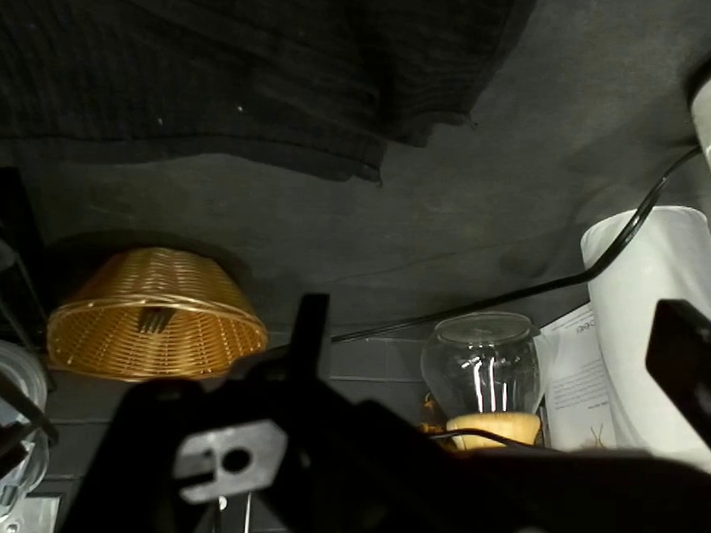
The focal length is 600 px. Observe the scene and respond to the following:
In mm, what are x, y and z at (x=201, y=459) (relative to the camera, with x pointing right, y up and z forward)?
(-28, -35, 111)

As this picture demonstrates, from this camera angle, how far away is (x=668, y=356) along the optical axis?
0.489ft

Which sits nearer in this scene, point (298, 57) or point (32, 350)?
point (298, 57)

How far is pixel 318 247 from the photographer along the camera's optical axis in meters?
0.436

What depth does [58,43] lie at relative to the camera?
0.228m

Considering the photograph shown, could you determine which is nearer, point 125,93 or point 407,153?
point 125,93

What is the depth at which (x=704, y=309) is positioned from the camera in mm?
353

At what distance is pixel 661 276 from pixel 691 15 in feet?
0.583

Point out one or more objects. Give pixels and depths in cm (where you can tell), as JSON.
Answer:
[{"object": "wicker basket", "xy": [175, 282], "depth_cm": 40.4}, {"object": "dark counter", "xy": [383, 217], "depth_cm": 39.2}, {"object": "white paper roll", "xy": [639, 292], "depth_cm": 36.7}, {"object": "black cloth", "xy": [211, 54], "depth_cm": 22.5}, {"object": "glass coffee maker", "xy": [483, 364]}]

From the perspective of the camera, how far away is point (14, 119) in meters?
0.258

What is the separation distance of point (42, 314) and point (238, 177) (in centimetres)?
17.3

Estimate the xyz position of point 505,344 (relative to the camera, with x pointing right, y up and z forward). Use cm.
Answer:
(15.0, -7.7, 58.7)

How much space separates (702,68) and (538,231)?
17.0 centimetres

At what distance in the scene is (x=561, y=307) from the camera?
558mm

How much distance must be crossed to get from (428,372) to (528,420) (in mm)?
110

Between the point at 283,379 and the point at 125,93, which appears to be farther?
the point at 125,93

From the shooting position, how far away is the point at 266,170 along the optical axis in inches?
13.22

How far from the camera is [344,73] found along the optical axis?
22.1cm
